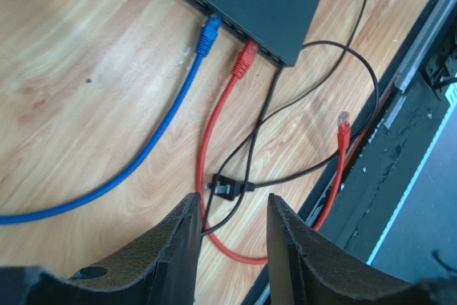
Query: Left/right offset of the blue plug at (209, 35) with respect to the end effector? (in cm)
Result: 2.2 centimetres to the left
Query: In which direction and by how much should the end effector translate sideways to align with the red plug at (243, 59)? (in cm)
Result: 0.6 centimetres to the right
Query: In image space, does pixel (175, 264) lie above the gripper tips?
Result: no
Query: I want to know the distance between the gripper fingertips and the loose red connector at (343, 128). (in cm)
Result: approx. 25.7 centimetres
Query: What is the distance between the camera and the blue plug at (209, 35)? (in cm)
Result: approx. 30.3 centimetres
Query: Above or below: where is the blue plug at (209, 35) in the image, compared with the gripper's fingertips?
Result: above
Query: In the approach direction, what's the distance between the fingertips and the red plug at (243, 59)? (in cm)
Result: approx. 19.5 centimetres
